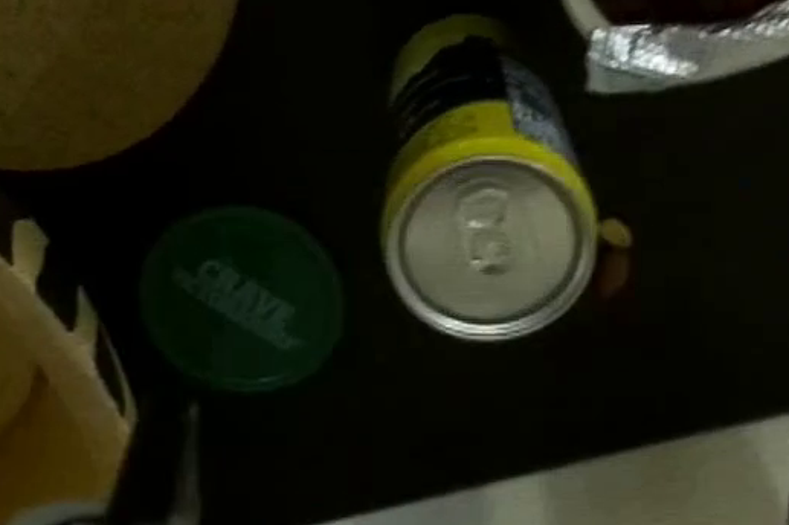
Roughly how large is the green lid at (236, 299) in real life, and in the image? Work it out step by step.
True span ≈ 8.5 cm
Opposite edges: (141, 299), (341, 299)
Span in the image = 341 - 141 = 200 px
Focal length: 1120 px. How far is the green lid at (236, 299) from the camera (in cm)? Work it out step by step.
Distance = focal length * true span / span in the image = 1120 * 8.5 / 200 = 47.6 cm
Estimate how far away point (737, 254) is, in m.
0.442
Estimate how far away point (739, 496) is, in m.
0.449
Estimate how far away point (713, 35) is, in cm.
33.9
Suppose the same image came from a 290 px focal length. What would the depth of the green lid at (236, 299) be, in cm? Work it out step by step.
Distance = focal length * true span / span in the image = 290 * 8.5 / 200 = 12.3 cm
